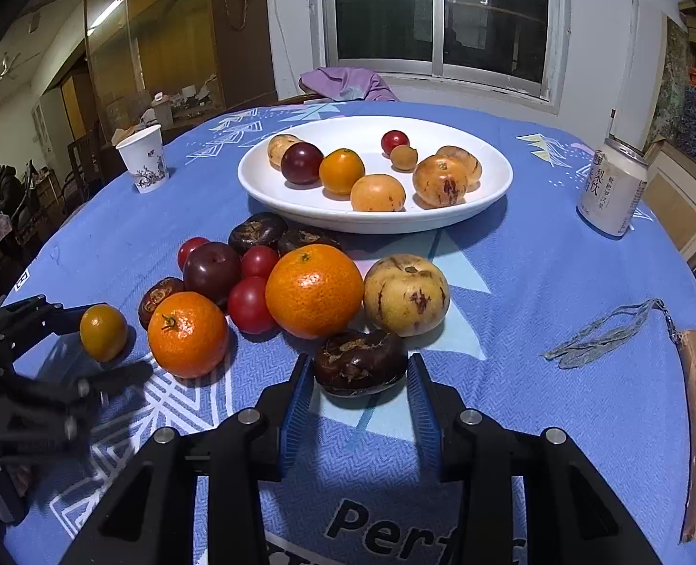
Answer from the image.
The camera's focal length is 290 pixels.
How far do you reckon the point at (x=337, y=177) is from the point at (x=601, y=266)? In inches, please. Approximately 9.2 inches.
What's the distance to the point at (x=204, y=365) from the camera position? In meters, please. Looks like 0.126 meters.
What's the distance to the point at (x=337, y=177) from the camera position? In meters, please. 0.220 meters, roughly.
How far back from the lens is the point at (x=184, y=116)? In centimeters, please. 105.9 centimeters, roughly.
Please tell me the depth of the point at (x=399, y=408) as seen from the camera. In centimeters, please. About 12.4 centimeters from the camera.
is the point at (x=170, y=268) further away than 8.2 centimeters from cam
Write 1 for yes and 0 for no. 1
